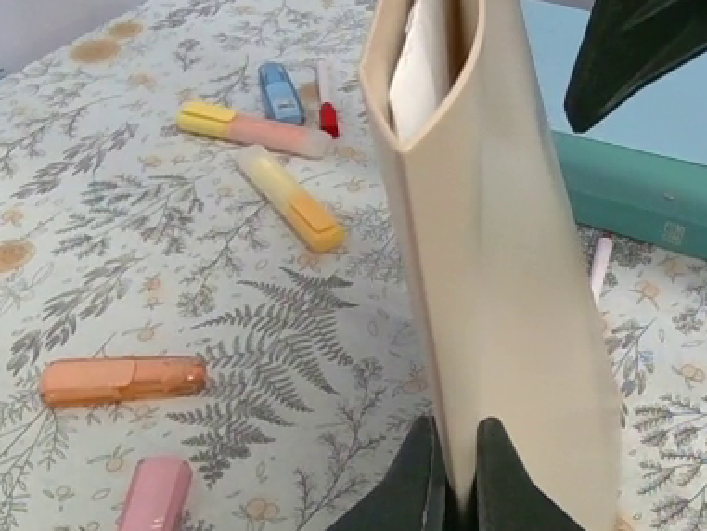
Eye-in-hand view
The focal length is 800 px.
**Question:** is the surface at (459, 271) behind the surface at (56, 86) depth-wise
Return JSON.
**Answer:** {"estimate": false}

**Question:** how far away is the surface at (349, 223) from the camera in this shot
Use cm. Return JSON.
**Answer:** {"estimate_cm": 54.6}

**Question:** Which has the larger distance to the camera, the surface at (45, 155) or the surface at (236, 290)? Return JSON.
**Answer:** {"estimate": "surface at (45, 155)"}

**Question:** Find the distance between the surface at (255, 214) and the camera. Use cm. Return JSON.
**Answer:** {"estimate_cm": 56.1}

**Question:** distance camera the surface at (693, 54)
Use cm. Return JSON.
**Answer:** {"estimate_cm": 27.8}

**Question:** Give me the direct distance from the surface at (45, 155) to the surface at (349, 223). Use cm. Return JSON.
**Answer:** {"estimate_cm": 23.9}

